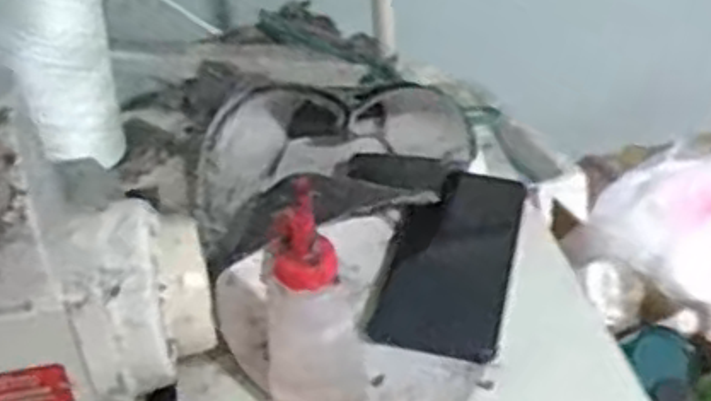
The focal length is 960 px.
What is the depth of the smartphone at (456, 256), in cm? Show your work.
Edges: (465, 171), (428, 353)
Physical size parallel to the image plane ≈ 12.1 cm
Size in the image = √((465 - 428)² + (353 - 171)²) = 186 px
Depth = focal length · physical size / size in the image = 960 · 12.1 / 186 = 62.5 cm
